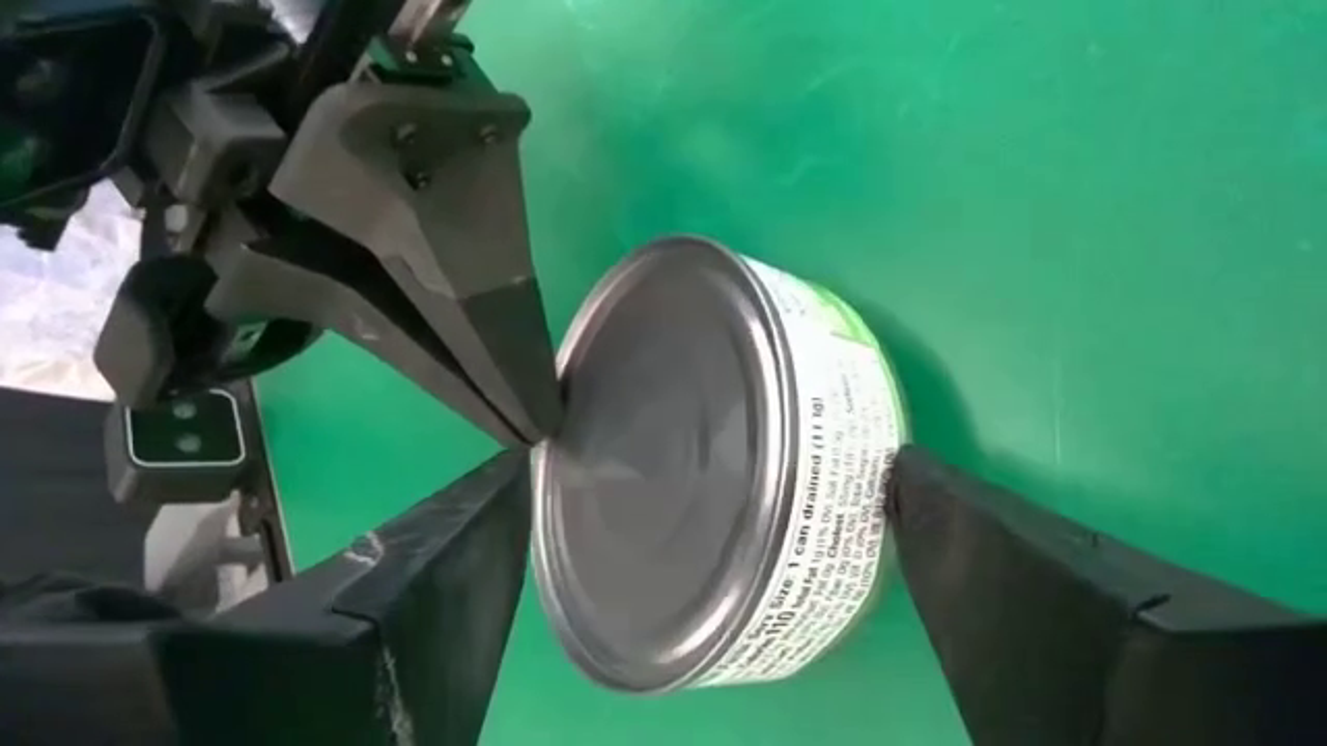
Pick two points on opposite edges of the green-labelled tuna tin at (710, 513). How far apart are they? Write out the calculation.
Actual size ~ 7.1 cm
Endpoints: (690, 686), (741, 258)
Size in the image = sqrt((741 - 690)**2 + (686 - 258)**2) = 431 px
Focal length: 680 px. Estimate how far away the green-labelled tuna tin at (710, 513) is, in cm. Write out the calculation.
Distance = focal length * actual size / size in the image = 680 * 7.1 / 431 = 11.2 cm
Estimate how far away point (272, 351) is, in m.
0.182
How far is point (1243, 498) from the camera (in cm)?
10.7
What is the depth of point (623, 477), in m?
0.128
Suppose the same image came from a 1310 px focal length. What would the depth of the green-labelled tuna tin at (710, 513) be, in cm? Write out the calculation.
Distance = focal length * actual size / size in the image = 1310 * 7.1 / 431 = 21.6 cm
